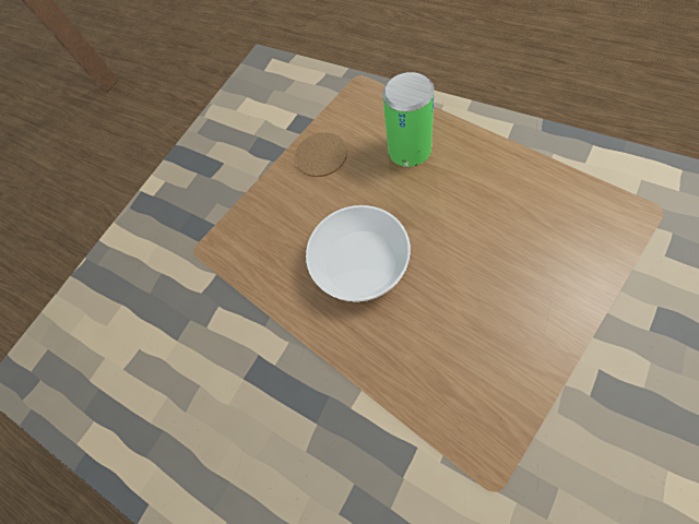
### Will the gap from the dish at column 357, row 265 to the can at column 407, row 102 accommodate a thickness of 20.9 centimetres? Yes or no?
no

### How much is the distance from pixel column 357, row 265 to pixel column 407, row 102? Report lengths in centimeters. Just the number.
22.1

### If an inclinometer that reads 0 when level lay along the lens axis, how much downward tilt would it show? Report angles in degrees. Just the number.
64

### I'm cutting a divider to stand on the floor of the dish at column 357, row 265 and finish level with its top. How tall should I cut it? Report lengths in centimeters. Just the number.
3.7

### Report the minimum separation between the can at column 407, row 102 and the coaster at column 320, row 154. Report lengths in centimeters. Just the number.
6.6

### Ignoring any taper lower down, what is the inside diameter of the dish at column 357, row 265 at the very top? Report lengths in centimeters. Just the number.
13.2

